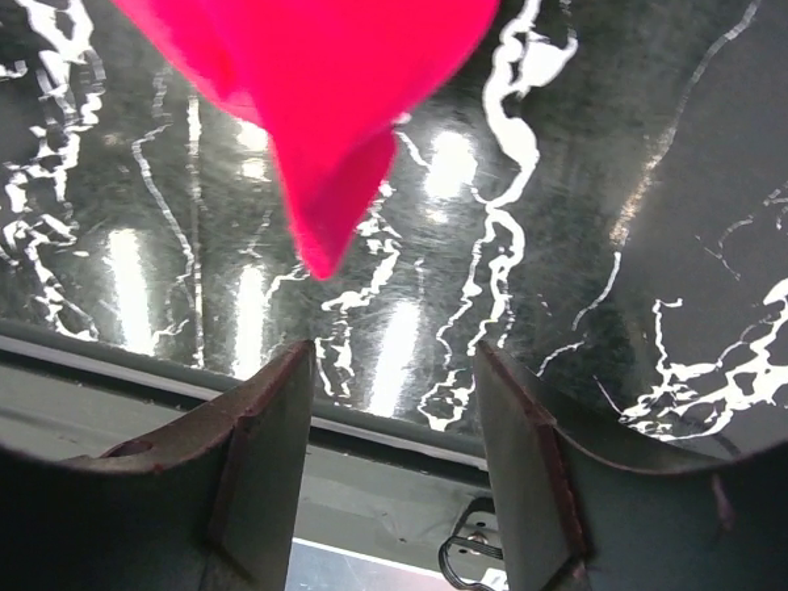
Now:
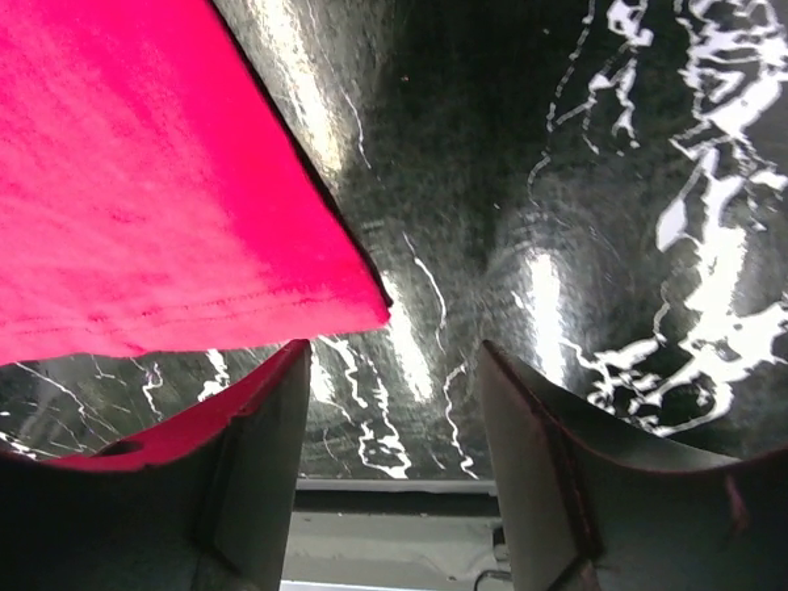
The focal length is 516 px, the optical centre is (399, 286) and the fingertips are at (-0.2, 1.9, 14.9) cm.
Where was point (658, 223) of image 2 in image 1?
[775, 286]
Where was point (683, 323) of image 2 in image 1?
[739, 358]
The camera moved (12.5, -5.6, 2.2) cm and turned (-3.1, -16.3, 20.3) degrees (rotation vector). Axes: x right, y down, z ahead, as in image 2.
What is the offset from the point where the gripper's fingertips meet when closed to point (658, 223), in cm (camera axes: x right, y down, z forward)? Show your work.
Same point in image 1: (775, 286)
Lens distortion: small
With the camera's turn undone = (775, 286) rotated by (3.1, 16.3, -20.3) degrees = (1030, 49)
Shift in x = 1030 − 658 = 372 px
Pixels from centre = 1030 − 399 = 631 px
Depth = (focal length × move right − pixels from centre × move ahead) / shift = (516 × 12.5 − 631 × 2.2) / 372 = (6450 − 1388.2) / 372 = 5061.8 / 372 = 13.6 cm
Right of the camera = (x − centre x) × depth / focal length = (658 − 399) × 13.6 / 516 = 6.8 cm
Down from the camera = (y − centre y) × depth / focal length = (223 − 286) × 13.6 / 516 = -1.7 cm
Offset = (right, down, depth) − fingertips = (6.8, -1.7, 13.6) − (-0.2, 1.9, 14.9) = (7.0, -3.6, -1.3) cm
Between the fingers? no
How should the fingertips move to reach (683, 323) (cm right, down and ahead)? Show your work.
Same point in image 1: (739, 358)
Lens distortion: small
With the camera's turn undone = (739, 358) rotated by (3.1, 16.3, -20.3) degrees = (1005, 158)
Shift in x = 1005 − 683 = 322 px
Pixels from centre = 1005 − 399 = 606 px
Depth = (focal length × move right − pixels from centre × move ahead) / shift = (516 × 12.5 − 606 × 2.2) / 322 = (6450 − 1333.2) / 322 = 5116.8 / 322 = 15.9 cm
Right of the camera ≈ 8.9 cm
Down from the camera ≈ 1.2 cm
Offset = (right, down, depth) − fingertips = (8.9, 1.2, 15.9) − (-0.2, 1.9, 14.9) = (9.1, -0.7, 1.0) cm
Between the fingers? no
